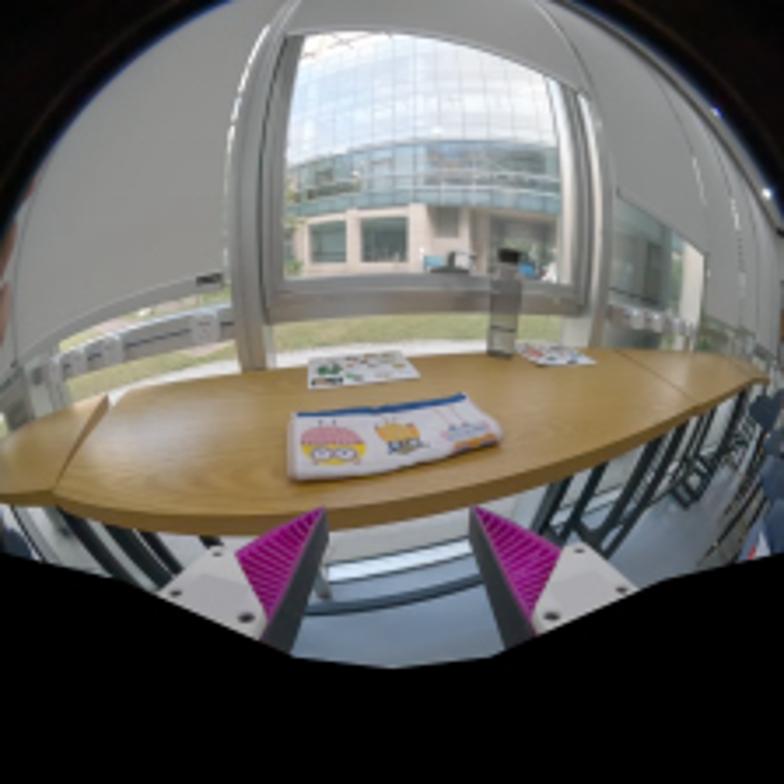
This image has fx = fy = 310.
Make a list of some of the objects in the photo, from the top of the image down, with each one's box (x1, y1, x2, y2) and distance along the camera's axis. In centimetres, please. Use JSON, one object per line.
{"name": "clear water bottle", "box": [486, 248, 522, 357], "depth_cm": 60.7}
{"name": "sticker sheet", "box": [514, 343, 595, 368], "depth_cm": 70.0}
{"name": "sticker sheet", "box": [308, 350, 420, 388], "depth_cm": 62.9}

